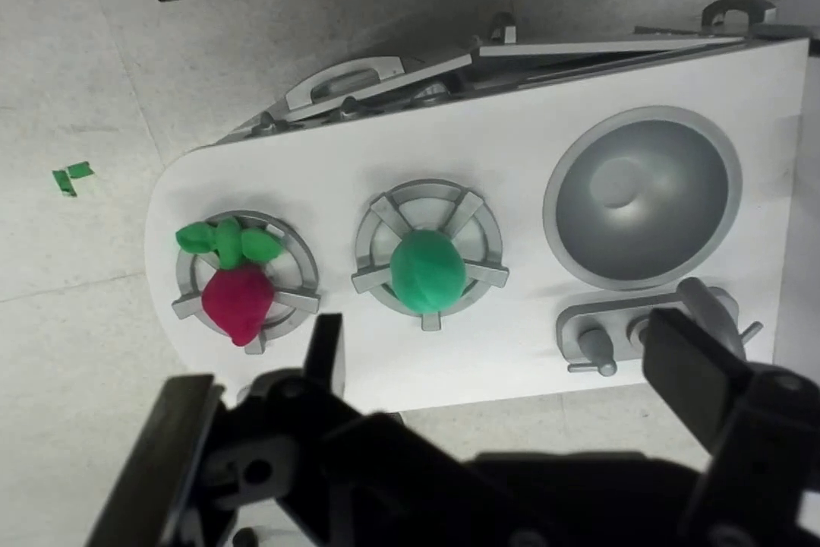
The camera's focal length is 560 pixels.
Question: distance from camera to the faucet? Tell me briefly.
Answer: I'd estimate 50.7cm.

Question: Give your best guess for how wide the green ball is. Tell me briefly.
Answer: It's about 6.3cm across.

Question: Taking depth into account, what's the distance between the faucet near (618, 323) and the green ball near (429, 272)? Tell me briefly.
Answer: Just about 19.3cm.

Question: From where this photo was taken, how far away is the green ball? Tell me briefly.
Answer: Roughly 44.0cm.

